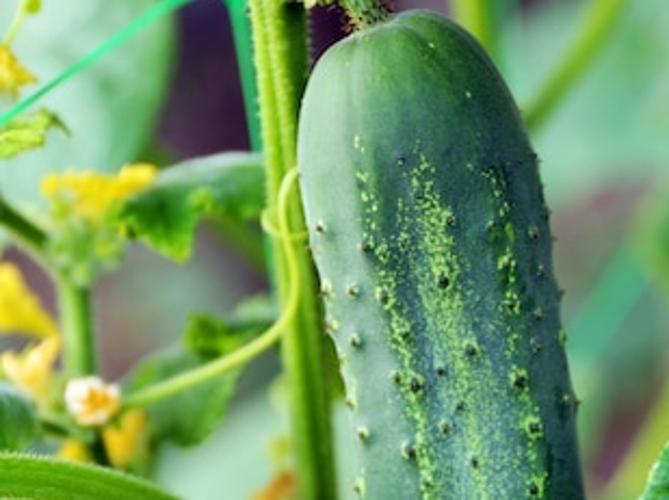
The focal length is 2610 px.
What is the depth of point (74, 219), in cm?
48.1
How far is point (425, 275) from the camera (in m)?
0.418
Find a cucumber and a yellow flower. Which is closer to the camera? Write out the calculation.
Cucumber: at (449, 388), depth ≈ 41.8 cm
Yellow flower: at (94, 189), depth ≈ 47.4 cm
Comparison: 41.8 < 47.4
Closer: cucumber
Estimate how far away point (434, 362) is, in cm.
41.9
